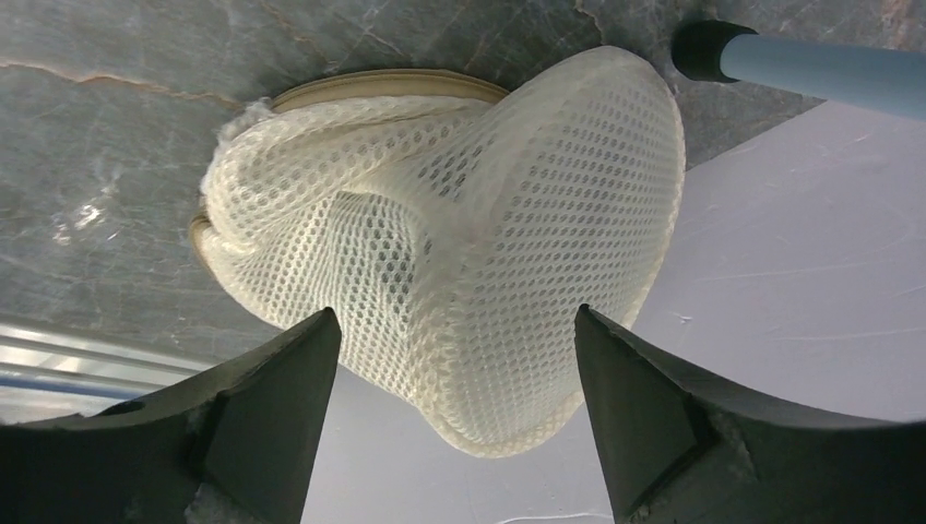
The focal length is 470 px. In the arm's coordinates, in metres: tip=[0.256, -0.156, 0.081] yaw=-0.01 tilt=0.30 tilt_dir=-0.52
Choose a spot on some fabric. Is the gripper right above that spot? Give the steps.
Fabric: pixel (448, 215)
Going straight down, the gripper lands at: (455, 316)
Offset right in the picture ~ 0.003 m
Offset up in the picture ~ 0.030 m
Picture right, in the arm's axes = (cos(yaw), sin(yaw)) = (cos(-0.01), sin(-0.01)) = (1.000, -0.010)
Picture up, in the arm's axes = (-sin(yaw), cos(yaw)) = (0.010, 1.000)
Move = offset right * picture right + offset up * picture up = 0.003 * (1.000, -0.010) + 0.030 * (0.010, 1.000) = (0.003, 0.030) m
Target = tip + move = (0.256, -0.156) + (0.003, 0.030) = (0.259, -0.126) m
Distance to move = sqrt(0.003**2 + 0.030**2) = 0.030 m
Lined up (within 0.02 m)? 0.030 >= 0.02, so no
